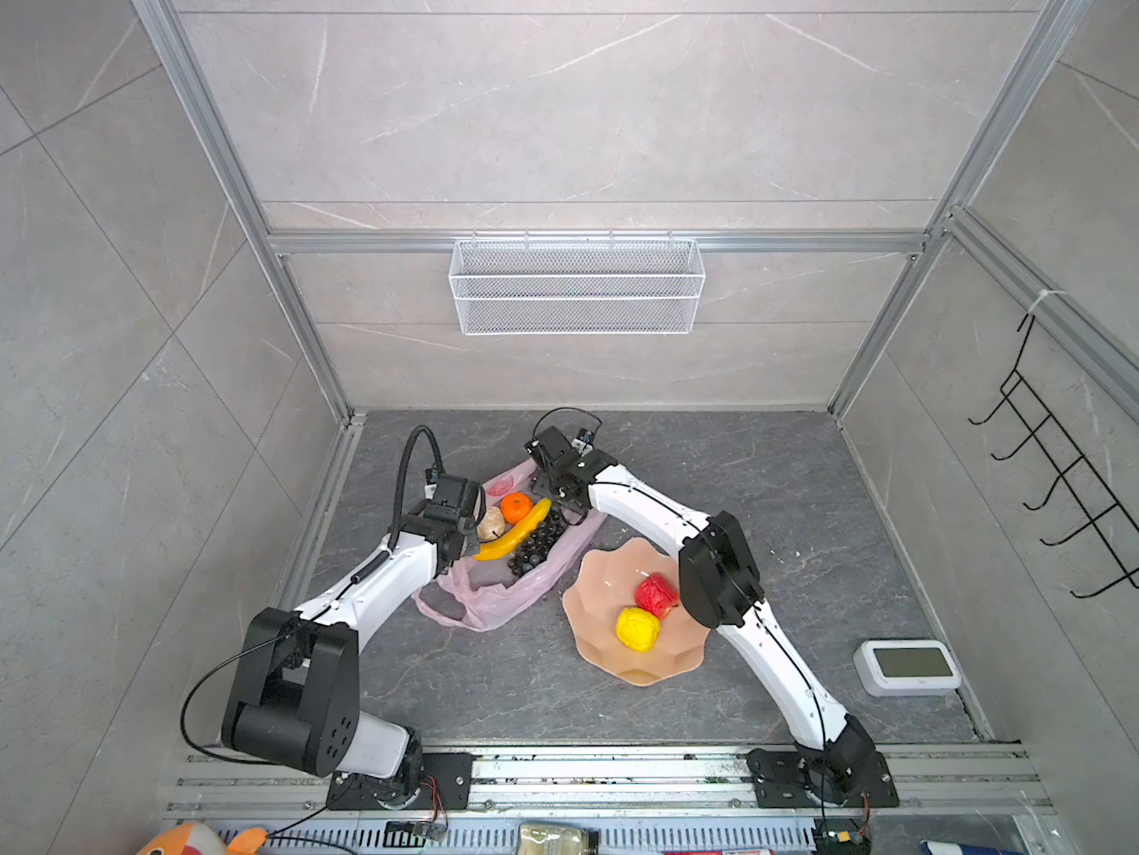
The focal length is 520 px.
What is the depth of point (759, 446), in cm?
116.8
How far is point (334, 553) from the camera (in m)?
0.997
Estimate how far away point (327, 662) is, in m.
0.433
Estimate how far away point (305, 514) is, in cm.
111.0
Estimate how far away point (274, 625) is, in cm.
44.9
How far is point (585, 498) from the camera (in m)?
0.776
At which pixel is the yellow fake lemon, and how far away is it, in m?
(635, 625), 0.838 m
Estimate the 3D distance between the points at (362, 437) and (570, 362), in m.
0.505
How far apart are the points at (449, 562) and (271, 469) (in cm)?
53.1
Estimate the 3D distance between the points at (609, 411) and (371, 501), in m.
0.568
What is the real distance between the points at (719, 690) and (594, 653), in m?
0.210
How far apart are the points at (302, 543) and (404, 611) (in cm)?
31.0
